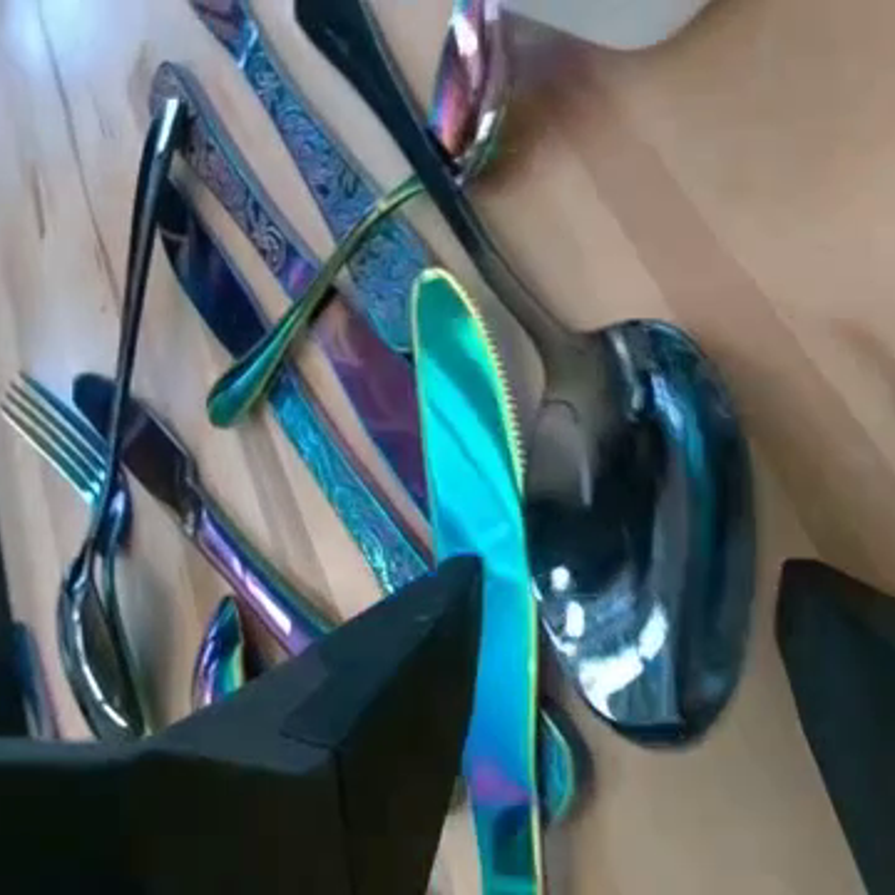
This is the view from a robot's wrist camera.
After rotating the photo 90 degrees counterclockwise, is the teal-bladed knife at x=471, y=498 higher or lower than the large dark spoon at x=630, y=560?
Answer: lower
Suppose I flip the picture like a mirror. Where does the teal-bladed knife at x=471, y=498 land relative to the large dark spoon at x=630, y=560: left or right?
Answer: right
